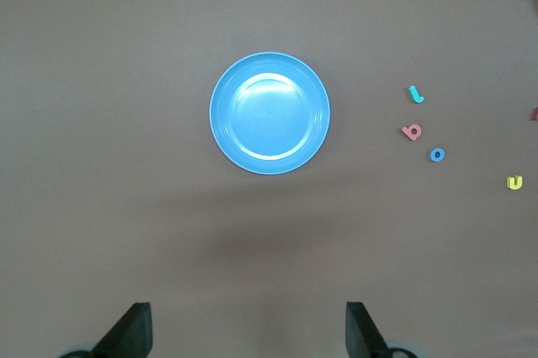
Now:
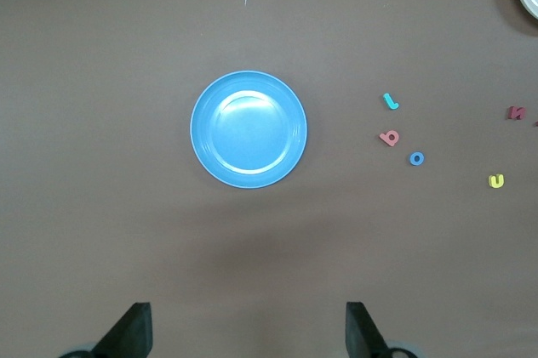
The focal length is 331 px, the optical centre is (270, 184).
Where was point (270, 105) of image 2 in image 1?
[293, 89]
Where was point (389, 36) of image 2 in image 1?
[420, 27]
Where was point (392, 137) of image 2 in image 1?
[414, 131]
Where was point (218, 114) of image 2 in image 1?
[238, 96]
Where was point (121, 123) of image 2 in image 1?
[137, 99]
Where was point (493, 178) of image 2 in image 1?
[511, 179]
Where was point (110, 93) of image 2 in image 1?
[127, 66]
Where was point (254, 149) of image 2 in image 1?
[274, 134]
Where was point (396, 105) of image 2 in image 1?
[421, 98]
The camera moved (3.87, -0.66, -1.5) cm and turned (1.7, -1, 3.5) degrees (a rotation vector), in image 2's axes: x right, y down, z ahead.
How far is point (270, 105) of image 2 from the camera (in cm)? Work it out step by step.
Match in image 1: (293, 89)
Lens distortion: small
Without the rotation = (293, 89) rotated by (-1.7, 1, -3.5) degrees = (293, 98)
Shift in x = 293 − 270 = 23 px
Pixels from centre = 293 − 270 = 23 px
Depth = (focal length × move right − pixels from centre × move ahead) / shift = (331 × 3.87 − 23 × (-1.5)) / 23 = (1280.97 − (-34.5)) / 23 = 1315.47 / 23 = 57.2 cm
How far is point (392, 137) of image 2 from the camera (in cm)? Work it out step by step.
Match in image 1: (414, 131)
Lens distortion: small
Without the rotation = (414, 131) rotated by (-1.7, 1, -3.5) degrees = (417, 132)
Shift in x = 417 − 392 = 25 px
Pixels from centre = 417 − 270 = 147 px
Depth = (focal length × move right − pixels from centre × move ahead) / shift = (331 × 3.87 − 147 × (-1.5)) / 25 = (1280.97 − (-220.5)) / 25 = 1501.47 / 25 = 60.1 cm
